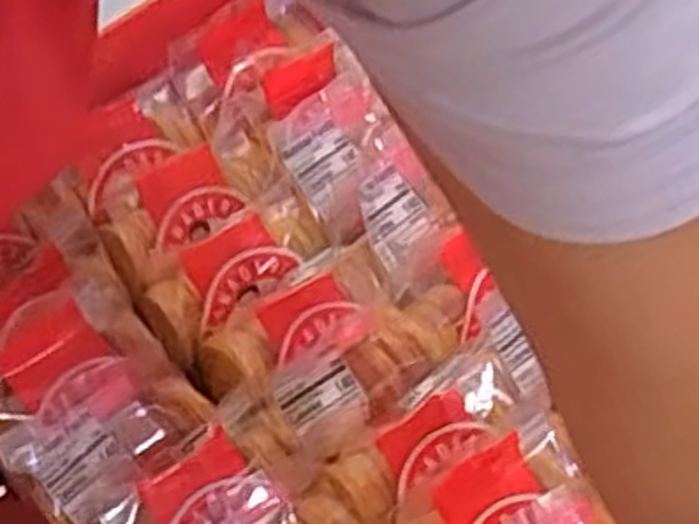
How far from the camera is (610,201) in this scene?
23.6 cm

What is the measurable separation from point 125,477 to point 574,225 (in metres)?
0.242

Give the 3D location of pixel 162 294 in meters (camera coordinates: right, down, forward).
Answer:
(-0.086, 0.015, 0.481)

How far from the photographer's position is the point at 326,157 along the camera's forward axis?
522 mm

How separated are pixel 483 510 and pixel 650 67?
0.804ft

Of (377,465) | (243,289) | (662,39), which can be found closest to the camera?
(662,39)

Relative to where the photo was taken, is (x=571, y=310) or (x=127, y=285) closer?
(x=571, y=310)

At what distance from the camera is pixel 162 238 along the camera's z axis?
49.4 cm

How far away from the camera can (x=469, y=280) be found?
493 millimetres

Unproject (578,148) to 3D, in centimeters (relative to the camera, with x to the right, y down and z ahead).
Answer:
(4.8, -2.3, 23.4)

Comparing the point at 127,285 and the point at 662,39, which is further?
the point at 127,285

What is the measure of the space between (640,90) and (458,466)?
24.1 cm

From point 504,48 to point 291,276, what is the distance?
0.279 metres

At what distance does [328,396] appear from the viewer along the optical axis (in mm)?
450

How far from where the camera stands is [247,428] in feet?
1.491

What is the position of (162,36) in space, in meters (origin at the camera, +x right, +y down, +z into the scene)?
(-0.091, -0.108, 0.521)

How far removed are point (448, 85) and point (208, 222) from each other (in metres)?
0.279

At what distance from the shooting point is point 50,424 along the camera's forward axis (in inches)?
16.73

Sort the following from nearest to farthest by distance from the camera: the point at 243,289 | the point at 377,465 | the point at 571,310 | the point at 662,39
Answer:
the point at 662,39 < the point at 571,310 < the point at 377,465 < the point at 243,289

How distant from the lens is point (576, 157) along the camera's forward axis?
0.234 m

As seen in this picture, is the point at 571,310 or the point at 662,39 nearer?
the point at 662,39

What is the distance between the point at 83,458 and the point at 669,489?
0.784 feet

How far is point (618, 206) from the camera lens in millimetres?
237
